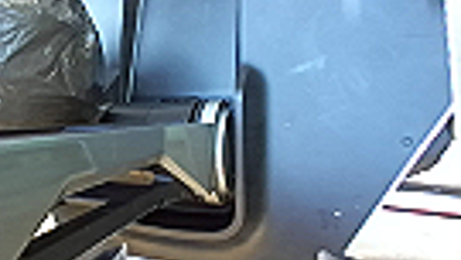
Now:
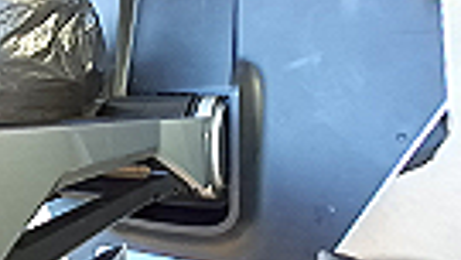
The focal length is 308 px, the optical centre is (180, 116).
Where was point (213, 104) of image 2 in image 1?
[216, 110]
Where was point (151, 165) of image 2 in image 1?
[157, 172]
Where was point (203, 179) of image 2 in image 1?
[207, 185]
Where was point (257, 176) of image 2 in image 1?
[261, 181]
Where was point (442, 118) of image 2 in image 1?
[448, 120]
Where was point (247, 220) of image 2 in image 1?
[251, 227]
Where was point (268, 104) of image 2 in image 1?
[270, 109]
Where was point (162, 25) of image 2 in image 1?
[165, 32]
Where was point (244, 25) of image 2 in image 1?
[246, 31]
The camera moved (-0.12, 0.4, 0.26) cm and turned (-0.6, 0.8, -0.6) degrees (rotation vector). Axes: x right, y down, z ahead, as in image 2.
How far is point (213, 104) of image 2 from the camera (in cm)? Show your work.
Match in image 1: (216, 110)
Lens distortion: small
With the camera's turn undone = (216, 110) rotated by (0.6, -0.8, 0.6) degrees = (212, 107)
Shift in y = 107 − 104 = 3 px, too small to triangulate
Depth ≈ 33.7 cm
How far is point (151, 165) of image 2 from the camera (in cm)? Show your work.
Match in image 1: (157, 172)
Lens distortion: small
With the camera's turn undone = (157, 172) rotated by (0.6, -0.8, 0.6) degrees = (152, 168)
Shift in y = 168 − 165 = 3 px, too small to triangulate
Depth ≈ 28.5 cm
